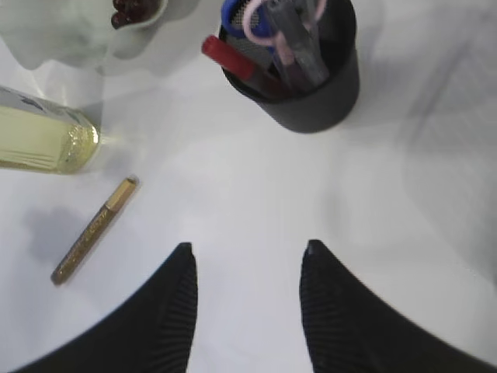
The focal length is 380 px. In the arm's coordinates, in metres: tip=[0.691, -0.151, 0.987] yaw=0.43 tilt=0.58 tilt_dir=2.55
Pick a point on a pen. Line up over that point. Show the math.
Pen: at (119, 197)
Where the gripper would land: (320, 217)
Error right in the image ~ -0.185 m
Error up in the image ~ 0.017 m
Image right, in the arm's axes = (cos(yaw), sin(yaw)) = (cos(0.43), sin(0.43)) = (0.909, 0.417)
Image up, in the arm's axes = (-sin(yaw), cos(yaw)) = (-0.417, 0.909)
Move = error right * image right + error up * image up = -0.185 * (0.909, 0.417) + 0.017 * (-0.417, 0.909) = (-0.175, -0.062) m
Target = tip + move = (0.691, -0.151) + (-0.175, -0.062) = (0.516, -0.213) m
Length of the move = sqrt((-0.175)**2 + (-0.062)**2) = 0.186 m
Lined up to begin with (within 0.02 m)? 0.186 >= 0.02, so no
